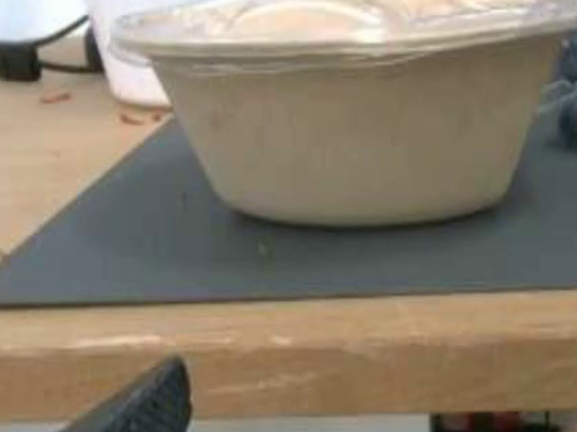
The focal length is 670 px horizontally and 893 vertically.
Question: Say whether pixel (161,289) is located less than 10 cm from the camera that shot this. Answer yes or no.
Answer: no

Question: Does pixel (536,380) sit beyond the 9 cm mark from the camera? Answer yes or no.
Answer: yes

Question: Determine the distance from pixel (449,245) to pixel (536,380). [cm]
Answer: around 6.7 cm

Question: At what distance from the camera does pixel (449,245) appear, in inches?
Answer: around 10.3 in

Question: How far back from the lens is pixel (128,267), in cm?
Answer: around 28.8 cm

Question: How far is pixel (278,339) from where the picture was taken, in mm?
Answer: around 224 mm

